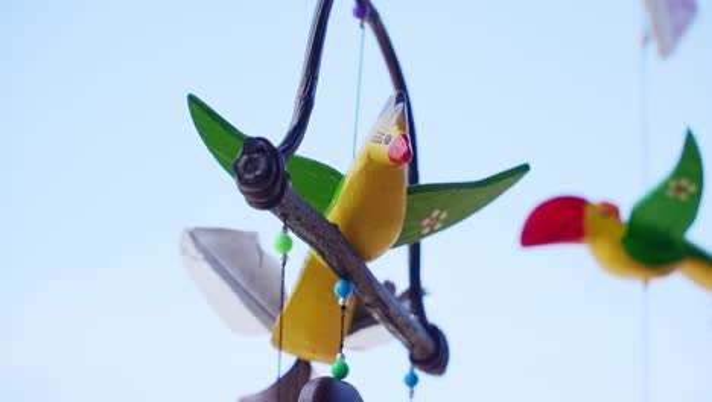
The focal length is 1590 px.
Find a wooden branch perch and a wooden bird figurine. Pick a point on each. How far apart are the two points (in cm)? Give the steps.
Wooden branch perch: at (333, 250), depth: about 73.2 cm
Wooden bird figurine: at (356, 212), depth: about 74.0 cm
Offset in the image plane: about 2.0 cm
Depth offset = 74.0 - 73.2 = 0.8 cm
Distance = sqrt(offset in the image plane^2 + depth offset^2) = sqrt(2.0^2 + 0.8^2) = 2.2 cm
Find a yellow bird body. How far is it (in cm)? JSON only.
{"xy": [364, 233], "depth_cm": 74.1}
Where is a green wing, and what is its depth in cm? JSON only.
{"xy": [297, 166], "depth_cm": 78.3}
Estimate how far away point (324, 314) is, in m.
0.787
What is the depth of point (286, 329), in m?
0.804
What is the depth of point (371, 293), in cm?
76.7
